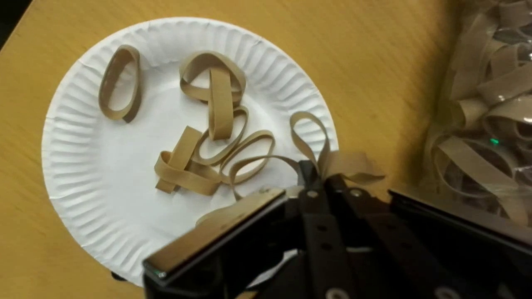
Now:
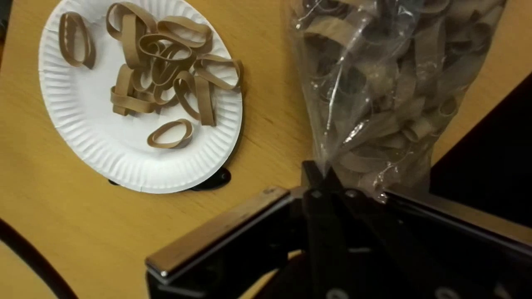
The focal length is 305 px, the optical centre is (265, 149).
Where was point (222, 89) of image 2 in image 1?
hidden
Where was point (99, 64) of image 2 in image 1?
[142, 118]
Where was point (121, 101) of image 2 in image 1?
[175, 176]
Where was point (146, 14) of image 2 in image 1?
[239, 71]
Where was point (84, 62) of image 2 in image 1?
[125, 114]
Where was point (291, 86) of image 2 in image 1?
[393, 178]
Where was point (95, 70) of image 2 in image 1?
[134, 125]
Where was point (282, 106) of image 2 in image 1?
hidden
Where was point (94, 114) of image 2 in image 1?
[117, 183]
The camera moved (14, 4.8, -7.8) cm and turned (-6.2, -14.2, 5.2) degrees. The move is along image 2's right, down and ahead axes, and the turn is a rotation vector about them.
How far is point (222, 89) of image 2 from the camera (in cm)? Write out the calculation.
Same point in image 1: hidden, so can't triangulate
Estimated depth ≈ 30.3 cm
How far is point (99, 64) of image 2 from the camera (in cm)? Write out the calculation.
Same point in image 1: (142, 118)
Lens distortion: small
With the camera's turn undone = (142, 118) rotated by (6.2, 14.2, -5.2) degrees = (219, 95)
Parallax in x = 219 − 99 = 120 px
Pixels from centre = 219 − 265 = -46 px
Depth = (focal length × move right − pixels from centre × move ahead) / parallax = (305 × 14 − (-46) × (-7.8)) / 120 = (4270 − 358.8) / 120 = 3911.2 / 120 = 32.6 cm
